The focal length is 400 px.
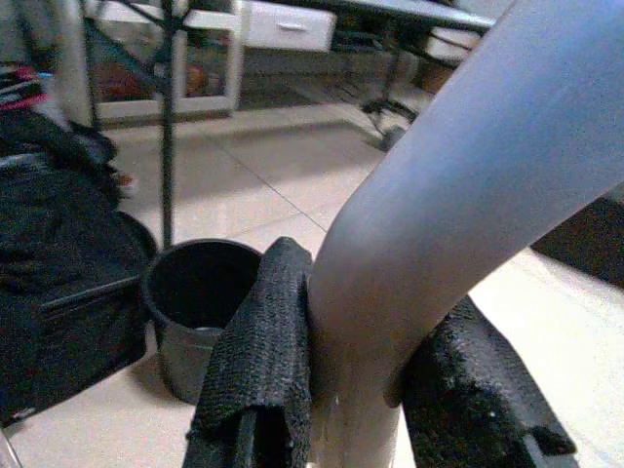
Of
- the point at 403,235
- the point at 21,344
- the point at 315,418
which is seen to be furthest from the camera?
the point at 21,344

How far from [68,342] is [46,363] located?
0.04m

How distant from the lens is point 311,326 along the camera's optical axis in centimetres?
6.8

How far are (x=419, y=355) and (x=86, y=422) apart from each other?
32.67 inches

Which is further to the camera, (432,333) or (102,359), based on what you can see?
(102,359)

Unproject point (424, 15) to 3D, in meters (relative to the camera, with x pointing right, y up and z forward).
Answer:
(0.318, 0.606, 1.102)

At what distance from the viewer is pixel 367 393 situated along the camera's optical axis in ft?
0.23

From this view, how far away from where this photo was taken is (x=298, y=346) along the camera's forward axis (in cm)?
5.8

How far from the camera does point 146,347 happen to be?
32.96 inches

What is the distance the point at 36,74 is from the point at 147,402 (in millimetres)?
814

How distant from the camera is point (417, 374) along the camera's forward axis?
0.06 m

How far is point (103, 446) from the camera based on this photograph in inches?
26.72

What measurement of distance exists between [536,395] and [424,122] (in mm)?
42

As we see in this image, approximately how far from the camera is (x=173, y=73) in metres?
0.79

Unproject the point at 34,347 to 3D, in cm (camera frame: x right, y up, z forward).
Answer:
(-42.6, -17.9, 60.8)

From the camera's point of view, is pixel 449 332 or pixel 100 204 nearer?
pixel 449 332

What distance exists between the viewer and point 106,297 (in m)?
0.67

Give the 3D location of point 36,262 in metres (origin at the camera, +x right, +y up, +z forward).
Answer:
(-0.452, -0.052, 0.648)

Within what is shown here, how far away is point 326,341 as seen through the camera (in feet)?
0.22

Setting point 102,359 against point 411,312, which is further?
point 102,359

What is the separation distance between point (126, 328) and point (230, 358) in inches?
30.97

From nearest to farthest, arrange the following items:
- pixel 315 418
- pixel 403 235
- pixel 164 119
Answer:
pixel 403 235
pixel 315 418
pixel 164 119

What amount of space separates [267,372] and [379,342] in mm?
18
